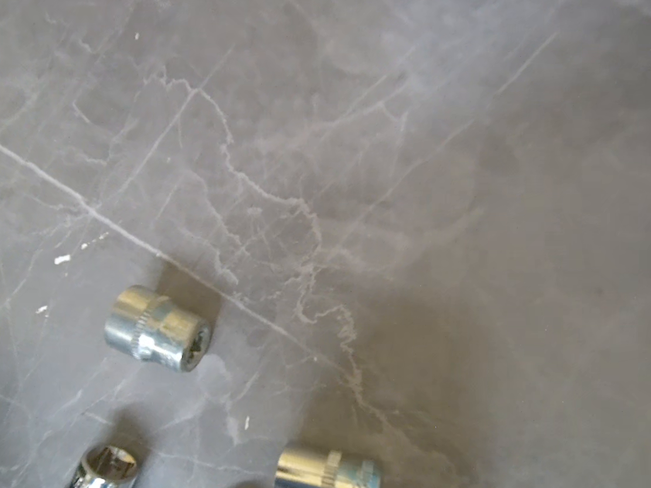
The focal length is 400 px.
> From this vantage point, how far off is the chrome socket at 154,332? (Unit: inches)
4.1 inches
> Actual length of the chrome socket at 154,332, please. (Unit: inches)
1.1 inches
